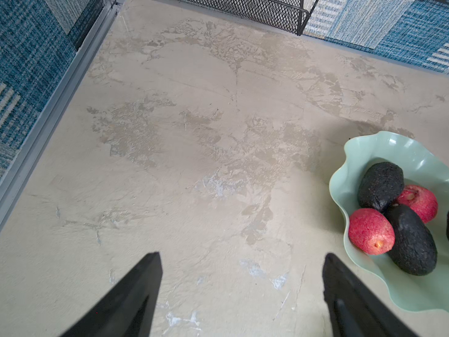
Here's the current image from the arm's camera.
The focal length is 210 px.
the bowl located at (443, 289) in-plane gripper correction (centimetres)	right by 27; down by 19
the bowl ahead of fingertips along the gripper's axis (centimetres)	10
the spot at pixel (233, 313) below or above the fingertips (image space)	below
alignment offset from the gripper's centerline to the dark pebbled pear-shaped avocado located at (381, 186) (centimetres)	right by 22; down by 10
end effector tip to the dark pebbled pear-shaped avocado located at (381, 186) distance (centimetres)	31
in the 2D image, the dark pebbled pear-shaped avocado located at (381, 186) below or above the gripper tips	above
